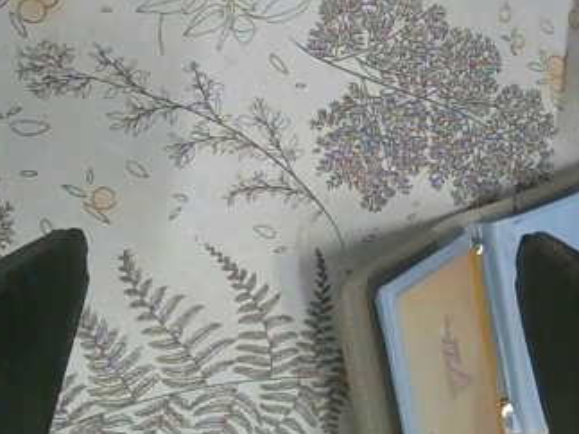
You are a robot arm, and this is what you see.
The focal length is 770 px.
### which is deeper the point at <151, 112> or the point at <490, 244>
The point at <490, 244>, by depth.

### Quick sanity check: the point at <481, 355> more than 20 cm out from the camera? Answer yes or no.
Yes

### How far does the camera sit from the point at <388, 418>?
28.2 cm from the camera.

### Say the depth of the point at <189, 8>.
Its depth is about 25.4 cm.

### I want to know how far the point at <362, 397> is from the camera.
The depth is 27.7 cm.

### Quick one: depth of the point at <370, 296>?
27.3 cm.

